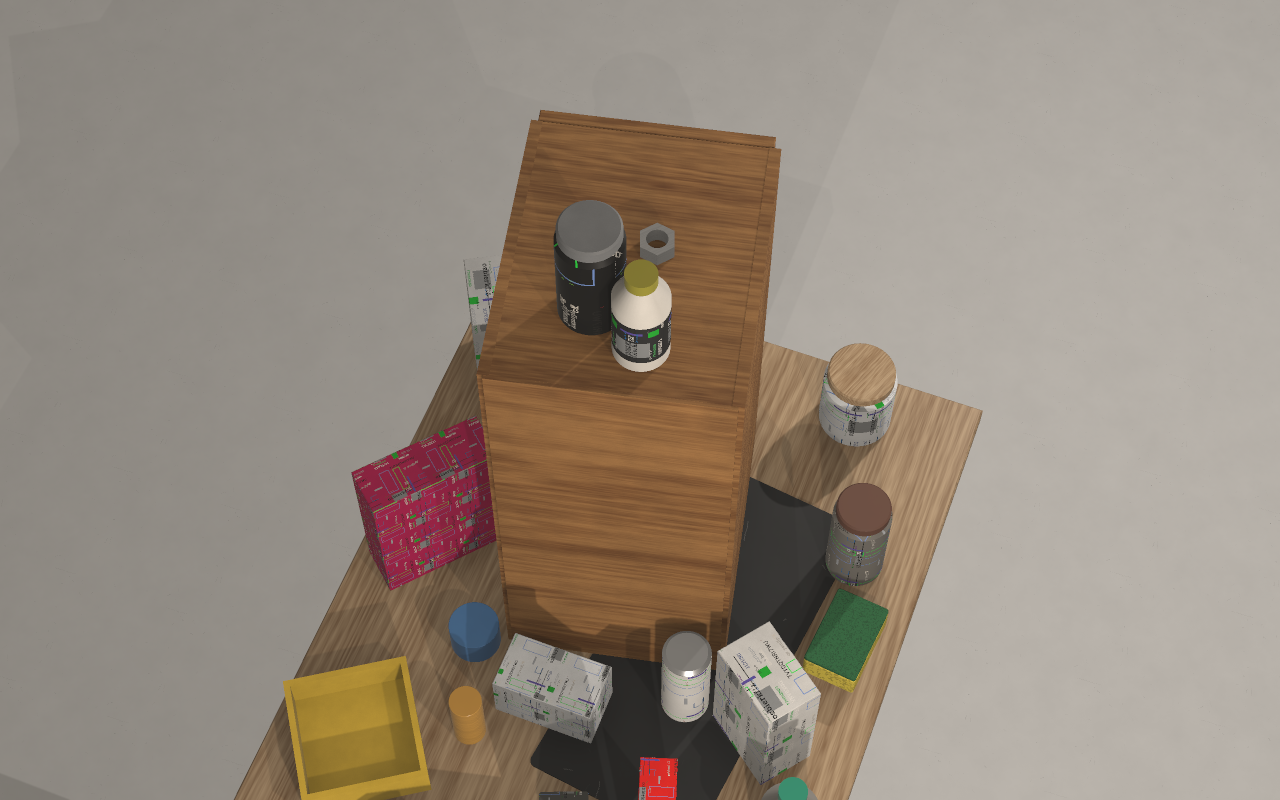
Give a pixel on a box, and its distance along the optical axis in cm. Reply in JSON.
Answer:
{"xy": [552, 687], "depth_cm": 240.2}

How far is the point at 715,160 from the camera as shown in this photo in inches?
84.12

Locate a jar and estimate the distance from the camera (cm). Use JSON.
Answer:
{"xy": [588, 264], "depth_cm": 193.4}

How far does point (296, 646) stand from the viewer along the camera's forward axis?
3380 millimetres

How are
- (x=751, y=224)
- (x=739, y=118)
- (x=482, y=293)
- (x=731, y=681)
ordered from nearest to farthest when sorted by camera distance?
(x=751, y=224) < (x=731, y=681) < (x=482, y=293) < (x=739, y=118)

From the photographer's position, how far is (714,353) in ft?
6.64

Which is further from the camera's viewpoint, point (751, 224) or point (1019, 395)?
point (1019, 395)

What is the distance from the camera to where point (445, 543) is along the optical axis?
2.52 m

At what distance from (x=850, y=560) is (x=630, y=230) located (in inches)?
22.55

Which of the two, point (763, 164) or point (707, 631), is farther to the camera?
point (707, 631)

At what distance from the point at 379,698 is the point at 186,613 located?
3.350 feet

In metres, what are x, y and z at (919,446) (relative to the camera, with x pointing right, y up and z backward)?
(0.333, -0.055, -2.640)

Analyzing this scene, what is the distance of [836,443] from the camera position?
8.669 feet

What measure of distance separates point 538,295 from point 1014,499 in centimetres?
162.8

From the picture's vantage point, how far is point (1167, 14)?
4019mm

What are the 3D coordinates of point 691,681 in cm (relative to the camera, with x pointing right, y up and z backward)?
(5.5, -29.9, -235.8)

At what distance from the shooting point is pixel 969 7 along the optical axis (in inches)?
158.52

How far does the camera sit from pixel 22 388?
142.27 inches

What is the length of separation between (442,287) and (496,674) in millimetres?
1403
